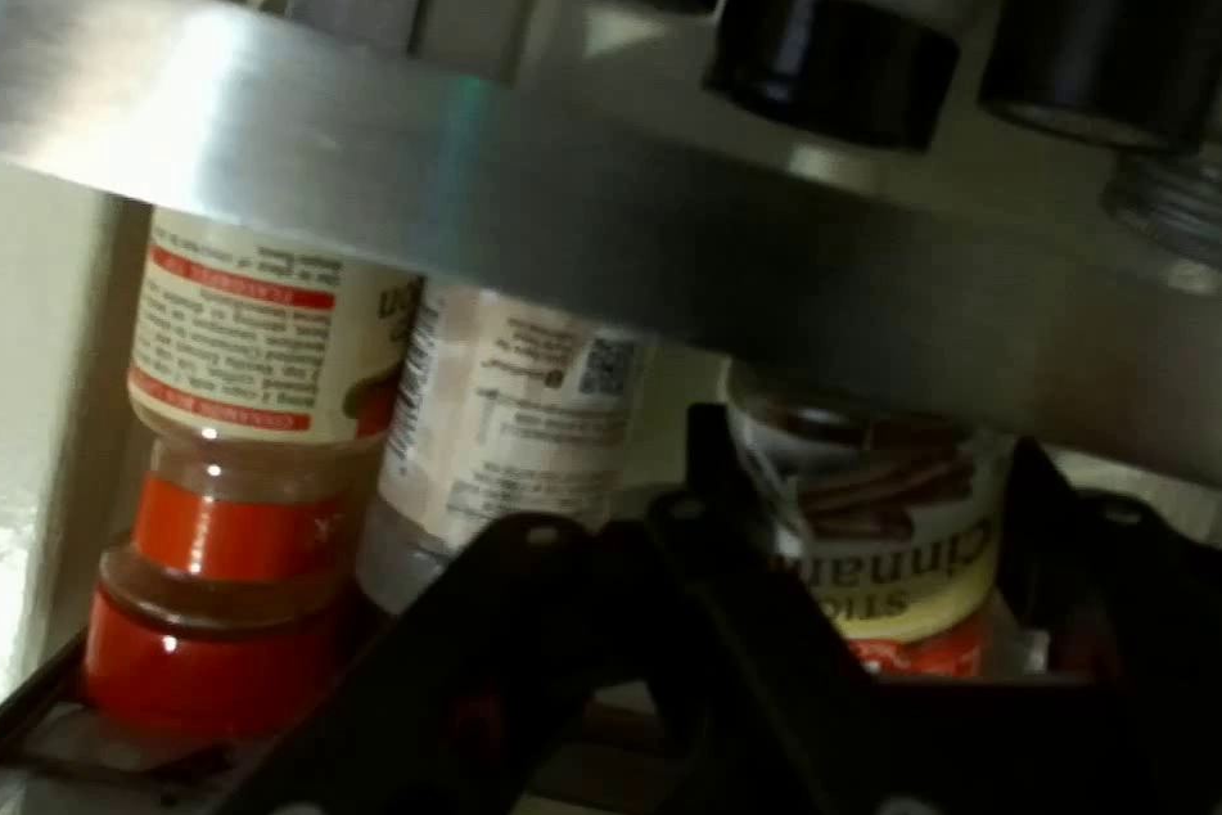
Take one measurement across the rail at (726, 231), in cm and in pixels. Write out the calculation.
Real span ~ 2.3 cm
Endpoints: (695, 344), (746, 162)
Span in pixels = sqrt((746 - 695)**2 + (344 - 162)**2) = 189 px
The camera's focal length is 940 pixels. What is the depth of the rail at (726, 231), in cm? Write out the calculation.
Depth = focal length * real span / span in pixels = 940 * 2.3 / 189 = 11.4 cm
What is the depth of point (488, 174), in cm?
11.1
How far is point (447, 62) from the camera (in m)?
0.19
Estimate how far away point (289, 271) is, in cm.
14.7
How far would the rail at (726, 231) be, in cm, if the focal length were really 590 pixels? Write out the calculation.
Depth = focal length * real span / span in pixels = 590 * 2.3 / 189 = 7.2 cm
